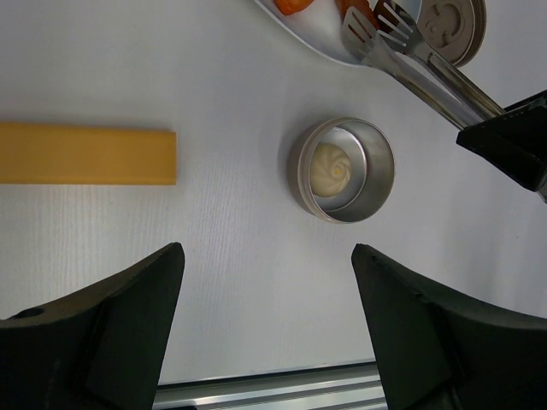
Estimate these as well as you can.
To crop away whatever lies beyond the lid, on the side opposite the yellow bar, which edge of the image would you trim, right or left?
=> Right.
Reading the objects left to right like words in a sentence, does the lid come before or after the yellow bar?
=> After.
If this photo were flipped upside down, would the yellow bar appear below the lid?
=> No.
If the lid were moved to exactly where the yellow bar is, would it look bigger in the photo?
=> Yes.
